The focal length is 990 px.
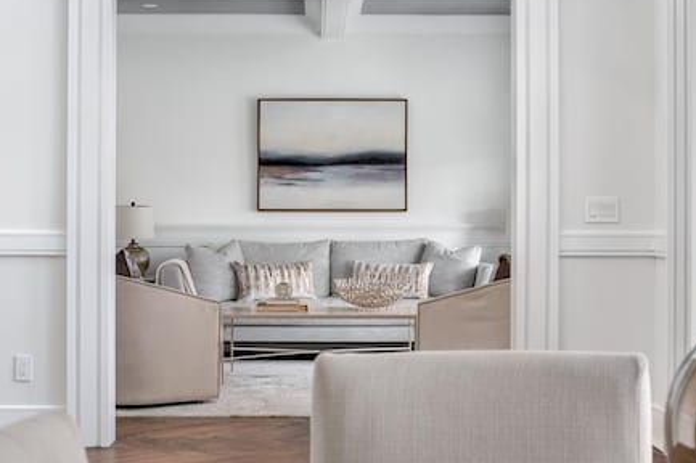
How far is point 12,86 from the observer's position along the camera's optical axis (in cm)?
427

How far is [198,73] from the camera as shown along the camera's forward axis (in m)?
7.92

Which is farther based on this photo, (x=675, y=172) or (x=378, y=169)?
(x=378, y=169)

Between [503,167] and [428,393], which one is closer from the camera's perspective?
[428,393]

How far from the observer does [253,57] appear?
792 cm

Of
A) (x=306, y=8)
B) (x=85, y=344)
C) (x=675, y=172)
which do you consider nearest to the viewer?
(x=675, y=172)

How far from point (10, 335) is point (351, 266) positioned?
11.9 feet

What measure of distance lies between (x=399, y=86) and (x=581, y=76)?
3.79 meters

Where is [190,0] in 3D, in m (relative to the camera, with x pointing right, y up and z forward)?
(-1.17, 1.72, 7.37)

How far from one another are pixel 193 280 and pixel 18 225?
2910 mm

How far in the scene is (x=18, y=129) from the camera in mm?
4277

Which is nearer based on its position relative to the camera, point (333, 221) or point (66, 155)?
point (66, 155)

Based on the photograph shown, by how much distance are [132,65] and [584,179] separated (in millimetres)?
4638

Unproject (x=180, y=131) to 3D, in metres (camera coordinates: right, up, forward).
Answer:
(-1.34, 0.80, 7.91)

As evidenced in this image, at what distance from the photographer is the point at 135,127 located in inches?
310

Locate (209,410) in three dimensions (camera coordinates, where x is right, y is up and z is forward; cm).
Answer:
(-72, -94, 515)

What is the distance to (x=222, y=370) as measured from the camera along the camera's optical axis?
598cm

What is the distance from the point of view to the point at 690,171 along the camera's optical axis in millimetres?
2977

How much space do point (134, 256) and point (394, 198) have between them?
6.89 ft

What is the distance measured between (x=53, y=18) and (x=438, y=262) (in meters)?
3.86

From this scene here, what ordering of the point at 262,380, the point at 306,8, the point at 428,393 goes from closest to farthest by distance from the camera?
1. the point at 428,393
2. the point at 262,380
3. the point at 306,8

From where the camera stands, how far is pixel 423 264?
292 inches

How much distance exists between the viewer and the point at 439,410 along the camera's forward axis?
4.59 ft
